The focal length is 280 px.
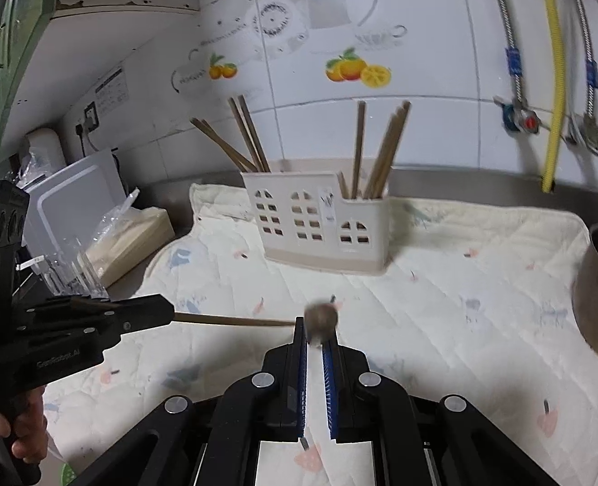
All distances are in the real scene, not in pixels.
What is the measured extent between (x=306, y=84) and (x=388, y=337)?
390mm

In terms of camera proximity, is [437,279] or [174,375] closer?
[174,375]

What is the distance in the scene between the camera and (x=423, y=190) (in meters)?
0.392

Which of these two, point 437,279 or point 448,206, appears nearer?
point 437,279

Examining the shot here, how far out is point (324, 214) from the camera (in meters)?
0.344

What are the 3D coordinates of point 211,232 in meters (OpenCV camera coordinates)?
(-0.174, -0.021, 0.537)

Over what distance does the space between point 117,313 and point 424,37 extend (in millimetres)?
471

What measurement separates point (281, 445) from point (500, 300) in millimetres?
292

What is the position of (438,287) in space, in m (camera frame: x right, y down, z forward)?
(0.176, 0.055, 0.319)

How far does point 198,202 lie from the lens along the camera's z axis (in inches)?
21.90

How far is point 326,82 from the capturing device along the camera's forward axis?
1.276ft

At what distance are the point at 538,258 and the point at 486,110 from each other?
23.5 cm

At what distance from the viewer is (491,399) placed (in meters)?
0.173

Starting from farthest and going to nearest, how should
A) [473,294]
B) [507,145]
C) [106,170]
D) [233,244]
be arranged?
[106,170] > [233,244] > [507,145] > [473,294]

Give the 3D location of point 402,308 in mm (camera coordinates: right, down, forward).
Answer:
(119, 75, 301)

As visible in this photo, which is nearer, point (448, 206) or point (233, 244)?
point (448, 206)

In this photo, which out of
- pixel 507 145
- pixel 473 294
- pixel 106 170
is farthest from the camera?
pixel 106 170

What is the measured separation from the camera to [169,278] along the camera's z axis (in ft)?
1.429

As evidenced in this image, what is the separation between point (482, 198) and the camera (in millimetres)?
355

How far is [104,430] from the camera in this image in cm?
19.6

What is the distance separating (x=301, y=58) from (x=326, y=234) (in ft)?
0.953

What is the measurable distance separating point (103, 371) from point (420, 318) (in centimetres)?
40.2

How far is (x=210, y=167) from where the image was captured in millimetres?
564
